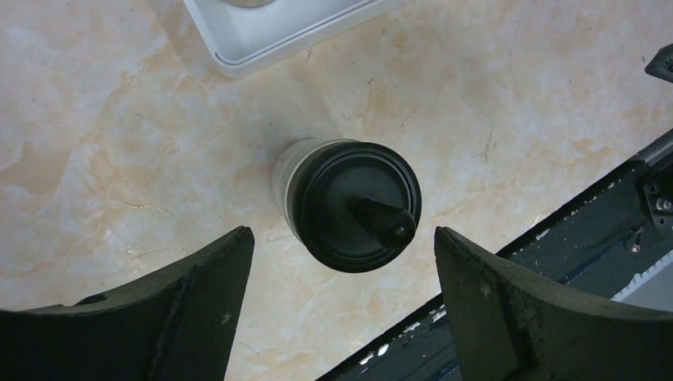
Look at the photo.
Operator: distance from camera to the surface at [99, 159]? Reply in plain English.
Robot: Around 22.0 cm.
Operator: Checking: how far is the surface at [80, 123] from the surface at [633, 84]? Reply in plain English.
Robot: Straight line: 47.7 cm.
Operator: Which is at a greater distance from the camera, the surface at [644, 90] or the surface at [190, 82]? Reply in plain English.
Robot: the surface at [644, 90]
